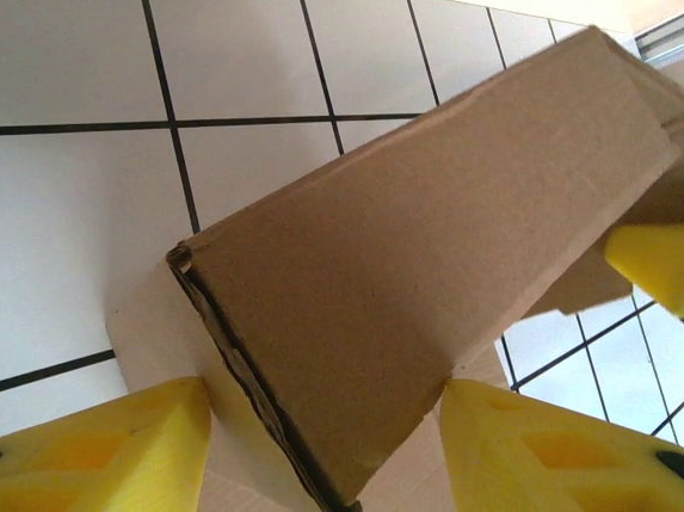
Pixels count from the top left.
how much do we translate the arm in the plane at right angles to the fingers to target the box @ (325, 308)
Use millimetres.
0 to the right / 20 up
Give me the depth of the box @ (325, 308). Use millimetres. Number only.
87
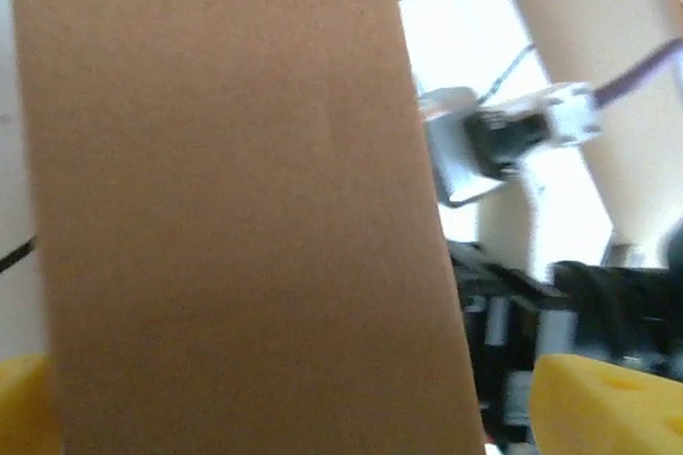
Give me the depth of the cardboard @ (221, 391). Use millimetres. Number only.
75
